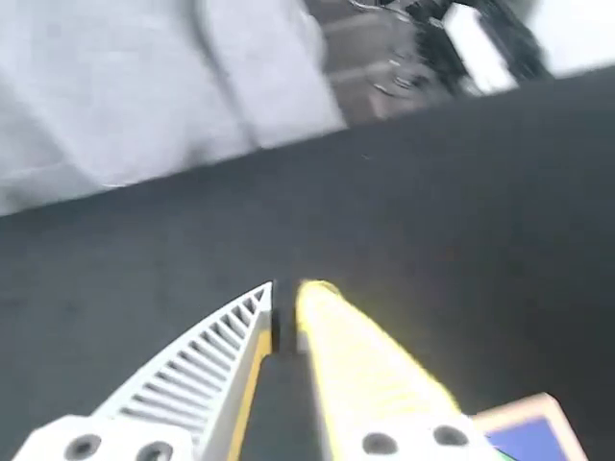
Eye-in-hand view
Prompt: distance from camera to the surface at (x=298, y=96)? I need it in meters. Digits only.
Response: 0.485

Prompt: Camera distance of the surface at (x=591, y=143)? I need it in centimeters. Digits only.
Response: 36.6

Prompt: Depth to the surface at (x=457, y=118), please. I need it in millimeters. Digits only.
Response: 398

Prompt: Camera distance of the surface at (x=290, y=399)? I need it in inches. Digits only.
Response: 12.6

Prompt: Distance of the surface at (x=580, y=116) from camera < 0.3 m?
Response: No.

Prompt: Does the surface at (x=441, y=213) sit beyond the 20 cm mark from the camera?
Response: Yes.

